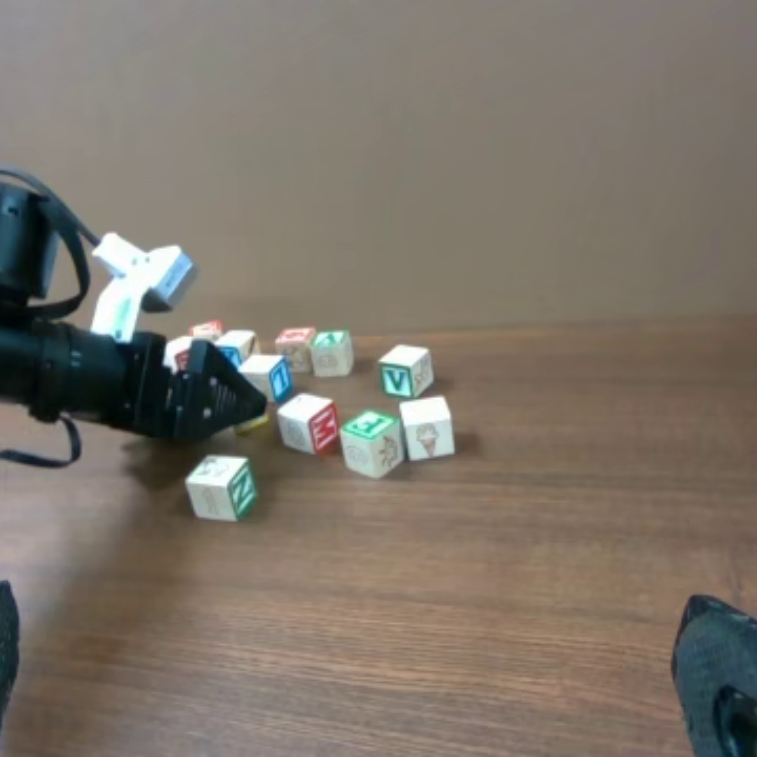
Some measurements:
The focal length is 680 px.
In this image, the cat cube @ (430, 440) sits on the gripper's right.
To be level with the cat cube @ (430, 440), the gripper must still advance 314 mm.
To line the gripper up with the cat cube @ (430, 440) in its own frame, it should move 52 mm to the right and 150 mm down.
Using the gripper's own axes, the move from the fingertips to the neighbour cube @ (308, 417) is 29 mm to the left, 148 mm down and 342 mm forward.
